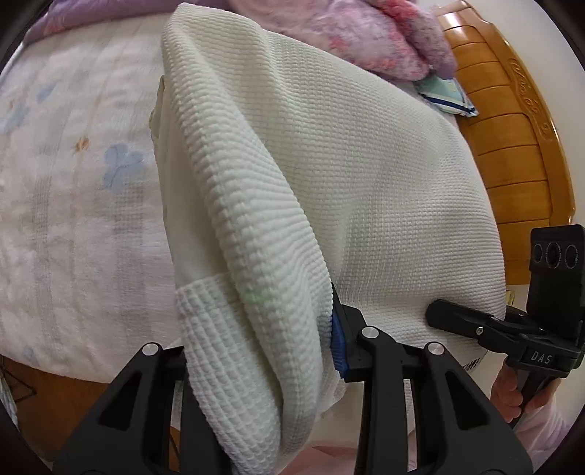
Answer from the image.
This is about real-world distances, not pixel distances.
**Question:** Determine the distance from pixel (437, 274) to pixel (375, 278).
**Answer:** Roughly 4.9cm

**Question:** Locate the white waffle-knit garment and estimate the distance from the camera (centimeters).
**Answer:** (329, 175), 11.2cm

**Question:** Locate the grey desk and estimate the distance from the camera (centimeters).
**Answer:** Grey desk not found

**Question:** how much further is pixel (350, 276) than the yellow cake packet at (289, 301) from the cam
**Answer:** Not in this picture

